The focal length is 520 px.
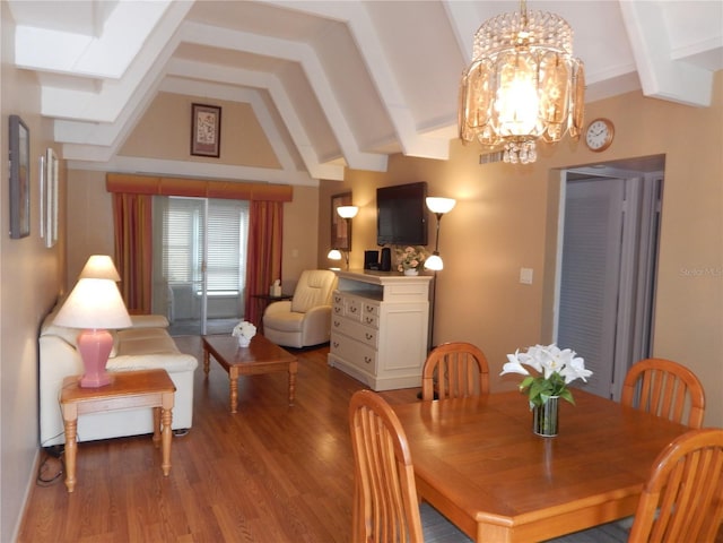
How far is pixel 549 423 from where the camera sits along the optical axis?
1896 millimetres

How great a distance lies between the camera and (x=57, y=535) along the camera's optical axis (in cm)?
238

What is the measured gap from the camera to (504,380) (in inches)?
156

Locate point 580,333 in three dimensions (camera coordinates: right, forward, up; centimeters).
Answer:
(192, 459, -54)

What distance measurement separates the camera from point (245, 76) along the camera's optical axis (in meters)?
6.28

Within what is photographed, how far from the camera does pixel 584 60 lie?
2961 millimetres

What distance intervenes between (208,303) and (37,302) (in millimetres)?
4123

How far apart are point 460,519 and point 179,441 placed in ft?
8.45

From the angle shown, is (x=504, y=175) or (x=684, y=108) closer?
(x=684, y=108)

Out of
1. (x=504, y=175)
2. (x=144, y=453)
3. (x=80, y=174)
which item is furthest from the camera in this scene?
(x=80, y=174)

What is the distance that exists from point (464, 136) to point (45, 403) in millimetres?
2911

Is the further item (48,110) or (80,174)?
(80,174)

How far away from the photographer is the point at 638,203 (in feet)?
13.7

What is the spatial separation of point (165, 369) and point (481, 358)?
2.14 m

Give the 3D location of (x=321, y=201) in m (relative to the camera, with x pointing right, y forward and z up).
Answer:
(-0.61, 8.00, 1.06)

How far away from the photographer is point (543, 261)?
147 inches

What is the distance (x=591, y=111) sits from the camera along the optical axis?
3.34 m

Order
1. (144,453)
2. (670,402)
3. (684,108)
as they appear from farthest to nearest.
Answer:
1. (144,453)
2. (684,108)
3. (670,402)

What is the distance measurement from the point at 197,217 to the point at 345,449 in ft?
15.7

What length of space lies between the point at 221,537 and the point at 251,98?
6293mm

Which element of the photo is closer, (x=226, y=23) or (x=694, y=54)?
(x=694, y=54)

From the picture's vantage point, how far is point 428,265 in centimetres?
465

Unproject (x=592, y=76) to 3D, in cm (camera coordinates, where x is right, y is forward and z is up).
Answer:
(129, 293, 109)
